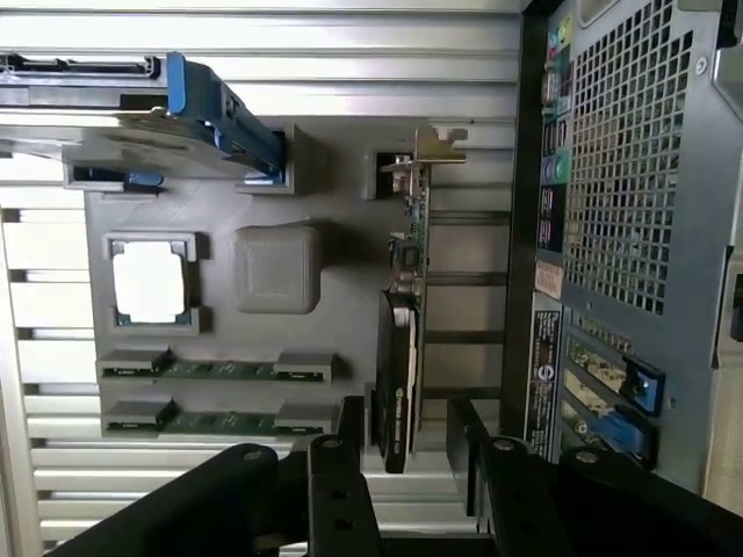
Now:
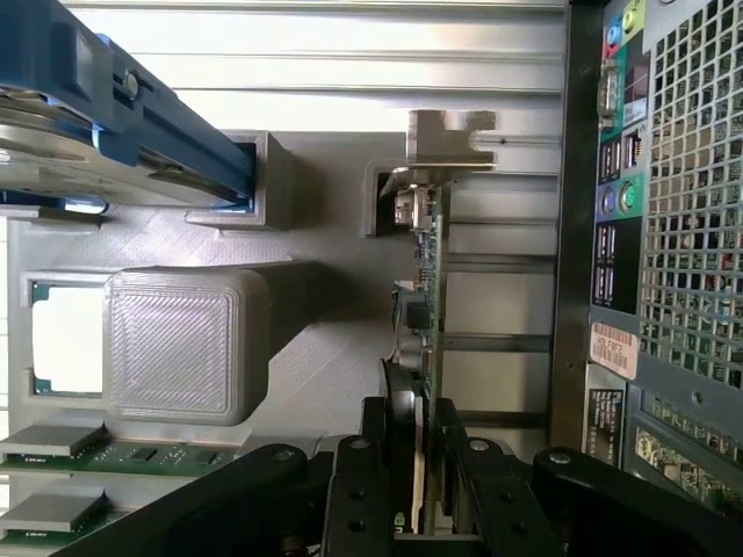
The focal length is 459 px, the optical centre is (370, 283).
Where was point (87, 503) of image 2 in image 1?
[162, 405]
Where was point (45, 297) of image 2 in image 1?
[122, 251]
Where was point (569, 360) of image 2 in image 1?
[520, 290]
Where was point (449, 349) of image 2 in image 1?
[432, 285]
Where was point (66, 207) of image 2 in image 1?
[130, 180]
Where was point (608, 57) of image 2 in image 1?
[550, 58]
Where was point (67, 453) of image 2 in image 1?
[149, 366]
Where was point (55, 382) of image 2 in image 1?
[132, 316]
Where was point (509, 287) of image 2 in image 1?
[477, 236]
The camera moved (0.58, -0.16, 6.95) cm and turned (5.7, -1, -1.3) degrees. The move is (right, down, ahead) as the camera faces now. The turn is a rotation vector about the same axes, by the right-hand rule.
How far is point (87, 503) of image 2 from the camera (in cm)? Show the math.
Match in image 1: (162, 405)
Lens distortion: small
With the camera's turn undone = (162, 405) rotated by (-5.7, 1, 1.3) degrees = (162, 449)
Disparity in x = 162 − 87 = 75 px
Pixels from centre = 162 − 370 = -208 px
Depth = (focal length × move right − pixels from centre × move ahead) / disparity = (459 × 0.58 − (-208) × 6.95) / 75 = (266.22 − (-1445.6)) / 75 = 1711.82 / 75 = 22.8 cm
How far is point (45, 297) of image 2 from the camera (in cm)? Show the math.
Match in image 1: (122, 251)
Lens distortion: small
With the camera's turn undone = (122, 251) rotated by (-5.7, 1, 1.3) degrees = (133, 291)
Disparity in x = 133 − 45 = 88 px
Pixels from centre = 133 − 370 = -237 px
Depth = (focal length × move right − pixels from centre × move ahead) / disparity = (459 × 0.58 − (-237) × 6.95) / 88 = (266.22 − (-1647.15)) / 88 = 1913.37 / 88 = 21.7 cm
